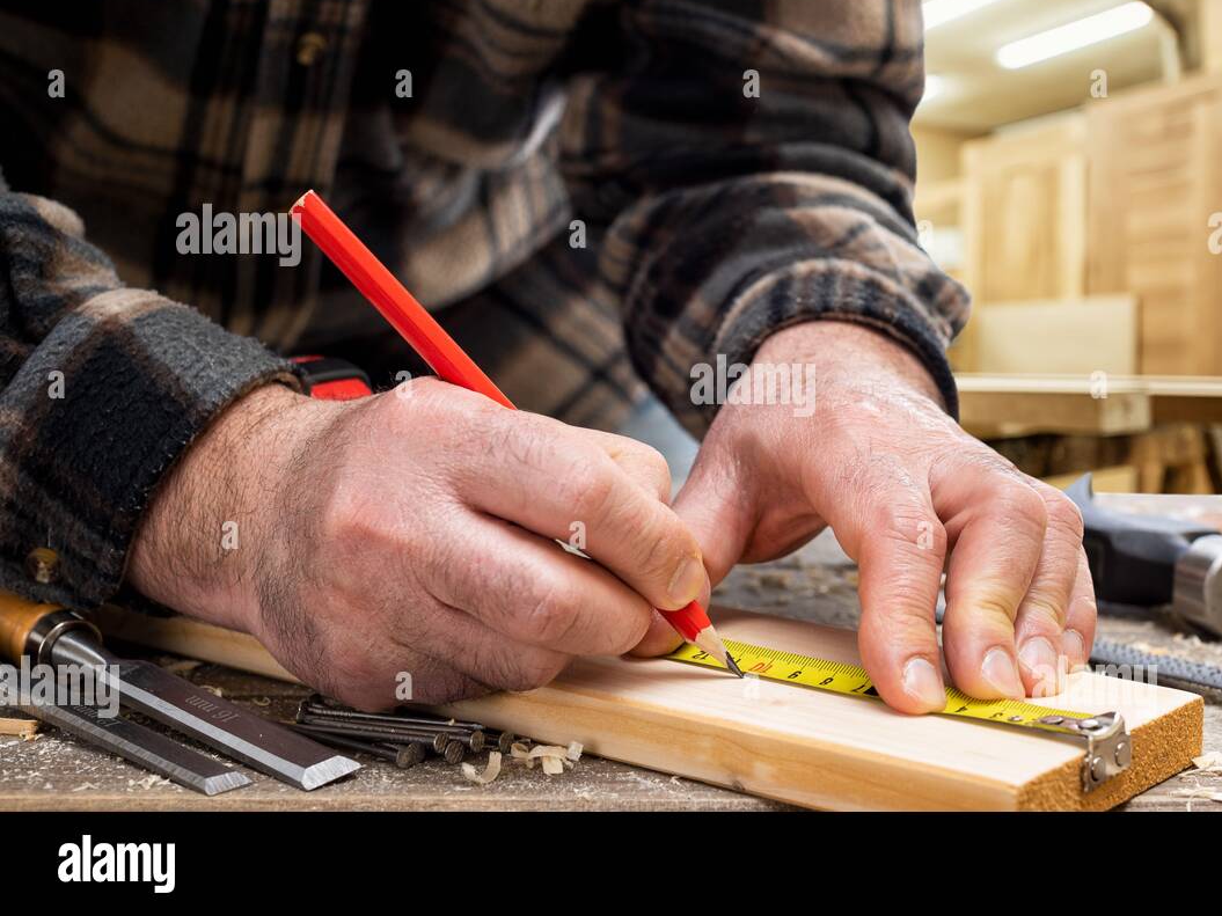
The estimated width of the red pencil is 0.8 centimeters.
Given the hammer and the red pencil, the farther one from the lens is the hammer.
